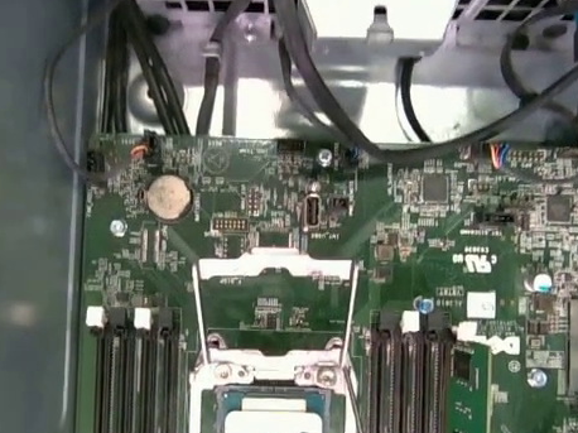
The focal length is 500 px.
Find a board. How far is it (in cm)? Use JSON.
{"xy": [468, 253], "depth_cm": 23.1}
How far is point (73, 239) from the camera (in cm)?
22.5
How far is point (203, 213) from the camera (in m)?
0.232
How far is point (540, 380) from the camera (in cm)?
22.6
